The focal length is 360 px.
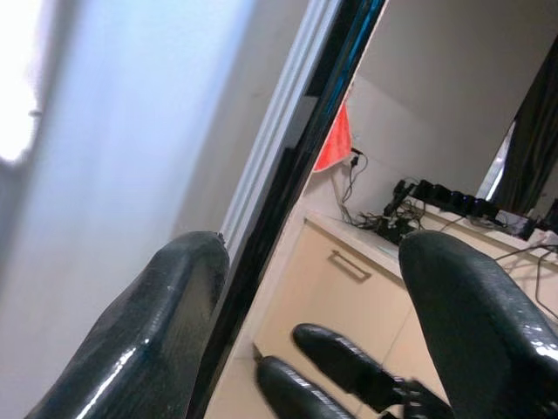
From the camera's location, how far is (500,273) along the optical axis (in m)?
0.070

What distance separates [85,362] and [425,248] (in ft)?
0.254

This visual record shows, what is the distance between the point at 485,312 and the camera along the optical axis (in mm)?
65

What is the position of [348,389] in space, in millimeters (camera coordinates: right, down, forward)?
(43, 117, 232)

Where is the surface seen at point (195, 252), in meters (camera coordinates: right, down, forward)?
(-0.019, 0.009, 0.079)

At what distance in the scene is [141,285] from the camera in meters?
0.068

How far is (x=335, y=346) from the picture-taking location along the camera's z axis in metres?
0.232

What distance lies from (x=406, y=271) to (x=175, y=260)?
2.56 inches

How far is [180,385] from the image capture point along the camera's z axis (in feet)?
0.230

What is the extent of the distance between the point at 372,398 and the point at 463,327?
0.575 ft

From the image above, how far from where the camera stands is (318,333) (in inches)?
9.14

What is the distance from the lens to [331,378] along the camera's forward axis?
23.7 centimetres

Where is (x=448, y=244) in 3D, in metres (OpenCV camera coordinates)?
(0.040, 0.008, 0.085)

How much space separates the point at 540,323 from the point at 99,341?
0.074 m

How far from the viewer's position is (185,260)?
75 millimetres

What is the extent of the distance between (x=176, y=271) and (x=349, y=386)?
0.201 meters

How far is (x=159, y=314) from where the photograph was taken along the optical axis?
0.062 meters

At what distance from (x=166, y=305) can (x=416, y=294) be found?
0.217 ft
